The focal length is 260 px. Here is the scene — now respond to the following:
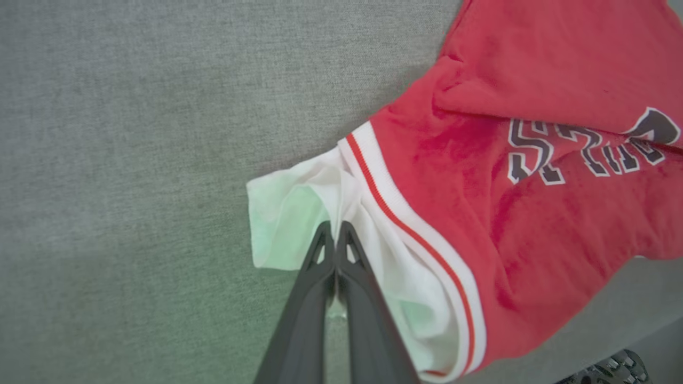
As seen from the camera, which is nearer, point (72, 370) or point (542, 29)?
point (72, 370)

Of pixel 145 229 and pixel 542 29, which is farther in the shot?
pixel 542 29

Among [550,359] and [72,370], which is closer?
[72,370]

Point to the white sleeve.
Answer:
(299, 208)

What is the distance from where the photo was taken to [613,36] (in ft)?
0.595

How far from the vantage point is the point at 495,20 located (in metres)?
0.163

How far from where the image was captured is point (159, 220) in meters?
0.131

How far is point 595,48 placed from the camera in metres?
0.176

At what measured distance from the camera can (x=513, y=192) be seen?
15.5cm

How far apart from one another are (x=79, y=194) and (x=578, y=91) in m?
0.293

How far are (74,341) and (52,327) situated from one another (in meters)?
0.012

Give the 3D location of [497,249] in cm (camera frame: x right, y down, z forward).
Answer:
(8.8, 3.6, 14.5)

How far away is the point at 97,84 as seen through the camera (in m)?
0.132

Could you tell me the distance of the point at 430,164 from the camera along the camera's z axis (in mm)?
143

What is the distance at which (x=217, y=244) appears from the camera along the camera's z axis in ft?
0.443

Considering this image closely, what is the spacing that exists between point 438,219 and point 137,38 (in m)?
0.187

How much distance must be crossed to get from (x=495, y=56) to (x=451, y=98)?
1.87 inches

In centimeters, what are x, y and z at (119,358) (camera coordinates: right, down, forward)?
(-10.8, 8.5, 12.2)
